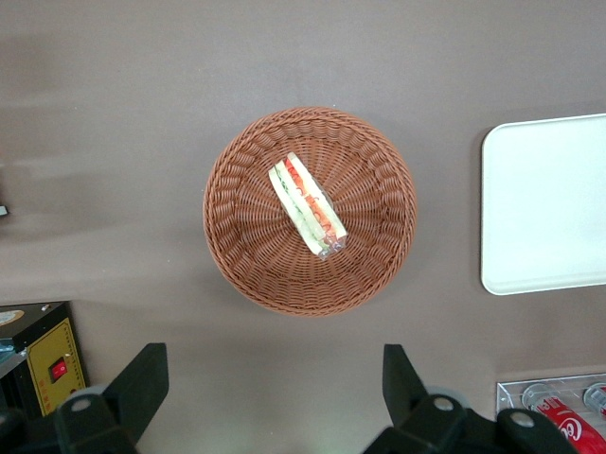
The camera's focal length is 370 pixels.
<question>What translation, in millimetres, carries the fingertip point onto the sandwich? Express it along the camera axes: x right, y down, z forward.</question>
<answer>[17, -86, 293]</answer>
